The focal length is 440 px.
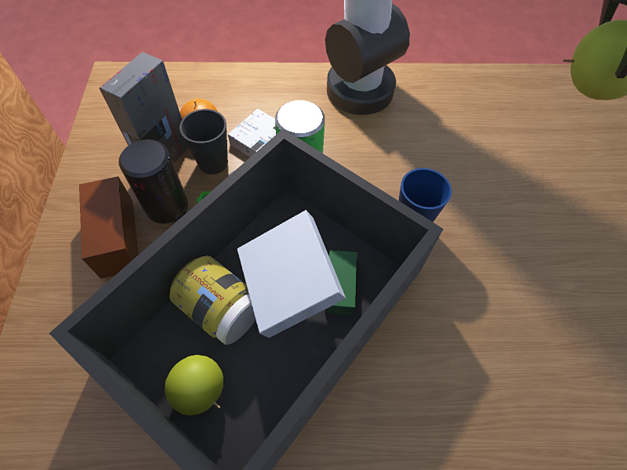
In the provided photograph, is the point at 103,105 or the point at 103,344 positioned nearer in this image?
the point at 103,344

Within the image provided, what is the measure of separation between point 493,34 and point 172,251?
2184 millimetres

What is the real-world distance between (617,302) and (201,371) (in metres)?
0.578

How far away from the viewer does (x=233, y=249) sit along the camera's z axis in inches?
25.58

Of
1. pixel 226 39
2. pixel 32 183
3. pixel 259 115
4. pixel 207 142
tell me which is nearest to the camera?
pixel 207 142

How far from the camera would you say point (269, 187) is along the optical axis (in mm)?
655

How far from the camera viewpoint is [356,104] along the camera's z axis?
774mm

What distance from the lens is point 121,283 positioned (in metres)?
0.493

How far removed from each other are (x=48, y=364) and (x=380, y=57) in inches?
25.82

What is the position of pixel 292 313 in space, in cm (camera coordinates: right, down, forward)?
(-2.4, 8.9, 49.5)

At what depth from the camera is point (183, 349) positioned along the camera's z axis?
57.3cm

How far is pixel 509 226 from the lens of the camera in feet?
2.246

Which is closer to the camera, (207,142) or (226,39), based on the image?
(207,142)

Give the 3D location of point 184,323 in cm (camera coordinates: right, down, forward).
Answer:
(-17.4, 11.9, 59.1)

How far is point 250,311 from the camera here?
1.799 feet

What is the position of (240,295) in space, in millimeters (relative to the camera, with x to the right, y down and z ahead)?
(-90, 75, 538)

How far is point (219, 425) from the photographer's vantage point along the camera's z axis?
528 mm

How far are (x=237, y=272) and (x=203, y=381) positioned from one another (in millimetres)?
178

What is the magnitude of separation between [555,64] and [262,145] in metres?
0.626

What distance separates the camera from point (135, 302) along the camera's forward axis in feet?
1.765

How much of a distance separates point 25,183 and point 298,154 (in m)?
0.662

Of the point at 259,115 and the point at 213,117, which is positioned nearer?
the point at 213,117

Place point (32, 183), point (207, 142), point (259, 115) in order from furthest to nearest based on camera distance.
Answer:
point (32, 183)
point (259, 115)
point (207, 142)
